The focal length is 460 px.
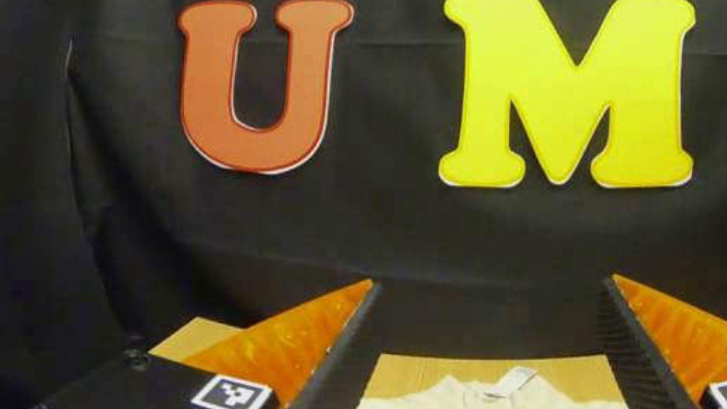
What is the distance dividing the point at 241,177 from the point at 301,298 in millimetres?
232

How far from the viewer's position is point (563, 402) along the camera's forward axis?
0.52 metres

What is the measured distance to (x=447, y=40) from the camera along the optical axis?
546 mm

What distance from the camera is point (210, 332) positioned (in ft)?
2.47

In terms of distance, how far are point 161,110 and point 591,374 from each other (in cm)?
82.5

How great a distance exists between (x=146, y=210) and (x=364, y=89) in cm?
48.4

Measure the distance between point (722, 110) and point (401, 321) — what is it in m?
0.58

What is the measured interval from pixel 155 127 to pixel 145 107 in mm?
42

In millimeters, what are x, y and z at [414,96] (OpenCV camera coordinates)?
(66, -163, 580)

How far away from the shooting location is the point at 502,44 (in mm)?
522

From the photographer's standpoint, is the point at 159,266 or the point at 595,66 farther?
the point at 159,266

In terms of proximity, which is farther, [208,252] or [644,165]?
[208,252]

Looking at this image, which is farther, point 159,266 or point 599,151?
point 159,266

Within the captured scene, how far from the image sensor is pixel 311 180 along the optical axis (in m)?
0.66

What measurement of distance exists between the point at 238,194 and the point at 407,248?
284mm

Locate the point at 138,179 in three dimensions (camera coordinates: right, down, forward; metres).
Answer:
(-0.413, -0.023, 0.748)

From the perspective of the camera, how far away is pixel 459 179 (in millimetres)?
584

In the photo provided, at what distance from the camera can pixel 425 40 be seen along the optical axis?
0.56m

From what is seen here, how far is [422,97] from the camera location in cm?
57.6

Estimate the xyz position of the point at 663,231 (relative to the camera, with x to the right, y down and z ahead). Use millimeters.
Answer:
(397, 63, 518)

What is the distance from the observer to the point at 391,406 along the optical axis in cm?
56.7
